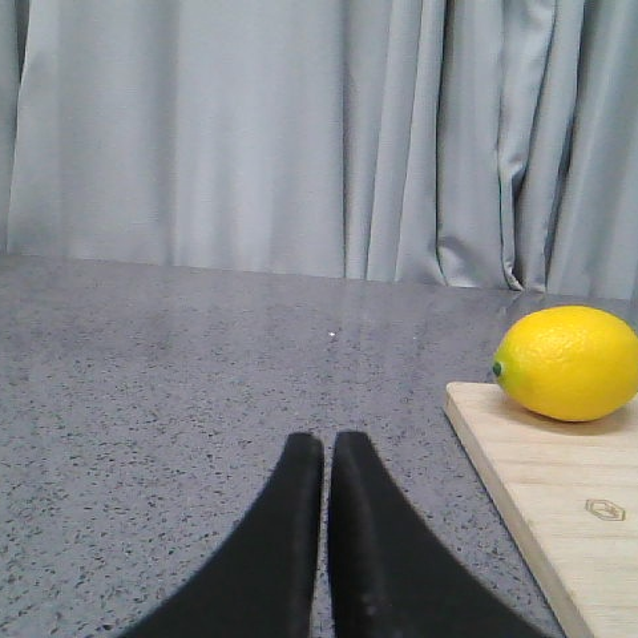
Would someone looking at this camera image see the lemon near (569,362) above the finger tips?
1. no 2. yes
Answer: 2. yes
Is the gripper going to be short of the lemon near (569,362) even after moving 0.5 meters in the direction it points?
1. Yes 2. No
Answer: 2. No
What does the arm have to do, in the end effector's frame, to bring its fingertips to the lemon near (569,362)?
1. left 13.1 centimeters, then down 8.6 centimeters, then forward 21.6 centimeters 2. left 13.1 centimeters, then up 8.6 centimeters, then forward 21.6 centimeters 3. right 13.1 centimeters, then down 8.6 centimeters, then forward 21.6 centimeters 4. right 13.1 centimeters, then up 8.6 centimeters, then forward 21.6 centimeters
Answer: 3. right 13.1 centimeters, then down 8.6 centimeters, then forward 21.6 centimeters
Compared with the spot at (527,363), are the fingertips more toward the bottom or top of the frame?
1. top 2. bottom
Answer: 2. bottom
